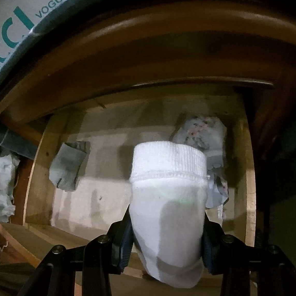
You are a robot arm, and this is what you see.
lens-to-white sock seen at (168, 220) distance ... 8.6cm
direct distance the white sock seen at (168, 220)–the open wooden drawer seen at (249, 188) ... 9.9cm
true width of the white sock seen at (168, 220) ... 4.7cm
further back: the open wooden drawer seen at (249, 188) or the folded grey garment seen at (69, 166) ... the folded grey garment
